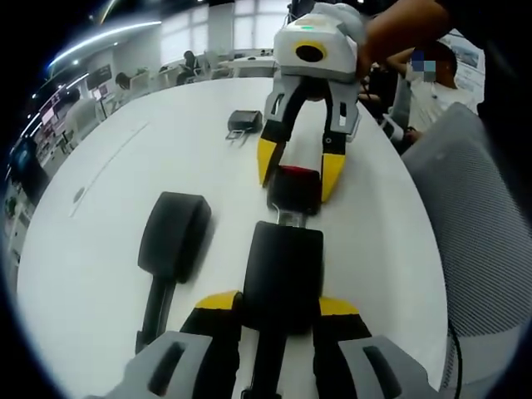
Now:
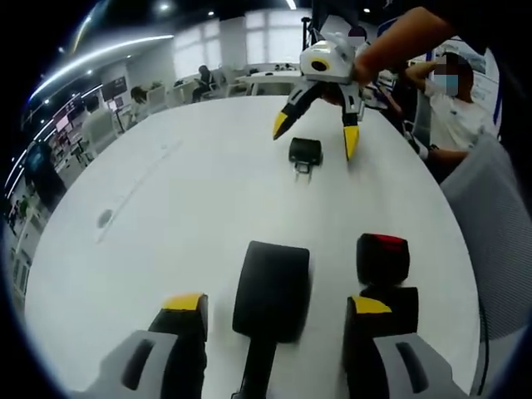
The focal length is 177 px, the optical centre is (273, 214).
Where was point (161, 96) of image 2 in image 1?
[145, 82]
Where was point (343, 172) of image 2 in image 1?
hidden
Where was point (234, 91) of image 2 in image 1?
[217, 76]
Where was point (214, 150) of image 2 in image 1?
[173, 126]
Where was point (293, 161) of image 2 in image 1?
[235, 129]
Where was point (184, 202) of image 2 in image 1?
[139, 169]
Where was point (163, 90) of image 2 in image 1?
[147, 76]
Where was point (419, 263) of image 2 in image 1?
[355, 221]
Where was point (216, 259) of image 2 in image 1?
[151, 209]
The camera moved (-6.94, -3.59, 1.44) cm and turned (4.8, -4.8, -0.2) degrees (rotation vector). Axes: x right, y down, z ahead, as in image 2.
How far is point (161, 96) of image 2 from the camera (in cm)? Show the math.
Match in image 1: (145, 82)
Lens distortion: too large to triangulate
Estimated depth ≈ 239.5 cm
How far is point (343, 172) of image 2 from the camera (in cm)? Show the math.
Match in image 1: hidden, so can't triangulate
Estimated depth ≈ 25.1 cm
